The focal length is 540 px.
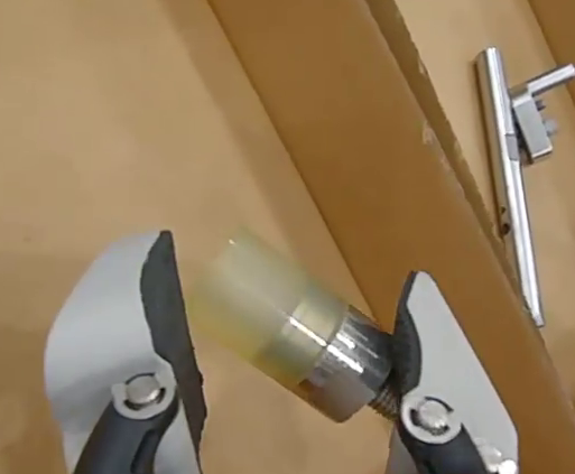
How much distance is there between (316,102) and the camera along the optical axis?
0.208m

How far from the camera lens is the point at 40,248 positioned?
167 millimetres

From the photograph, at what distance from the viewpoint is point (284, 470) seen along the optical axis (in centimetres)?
18.4

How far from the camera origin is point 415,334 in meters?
0.108

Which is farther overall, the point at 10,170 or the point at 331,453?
the point at 331,453

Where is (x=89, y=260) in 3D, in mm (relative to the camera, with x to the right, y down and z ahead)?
(-64, 8, 173)

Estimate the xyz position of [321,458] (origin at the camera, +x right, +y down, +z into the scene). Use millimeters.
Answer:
(12, 82, 191)

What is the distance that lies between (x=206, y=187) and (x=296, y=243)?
4.1 cm

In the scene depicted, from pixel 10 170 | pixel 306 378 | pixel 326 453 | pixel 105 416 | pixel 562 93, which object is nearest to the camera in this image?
pixel 105 416

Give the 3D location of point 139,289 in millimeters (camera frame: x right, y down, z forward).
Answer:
(-26, 9, 96)

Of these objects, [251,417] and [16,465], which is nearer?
[16,465]

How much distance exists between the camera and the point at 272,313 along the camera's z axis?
112mm

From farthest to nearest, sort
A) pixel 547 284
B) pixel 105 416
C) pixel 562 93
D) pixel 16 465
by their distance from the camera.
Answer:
pixel 562 93, pixel 547 284, pixel 16 465, pixel 105 416

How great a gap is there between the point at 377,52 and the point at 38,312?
0.137m

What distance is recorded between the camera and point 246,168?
0.697 ft

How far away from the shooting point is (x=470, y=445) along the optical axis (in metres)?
0.086

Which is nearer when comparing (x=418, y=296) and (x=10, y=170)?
(x=418, y=296)

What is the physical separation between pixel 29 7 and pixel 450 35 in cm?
21.0

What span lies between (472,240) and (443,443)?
105 mm

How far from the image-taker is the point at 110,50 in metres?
0.199

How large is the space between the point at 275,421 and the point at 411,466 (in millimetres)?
107

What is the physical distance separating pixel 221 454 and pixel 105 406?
0.099 meters

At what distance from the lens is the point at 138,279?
9.8 cm
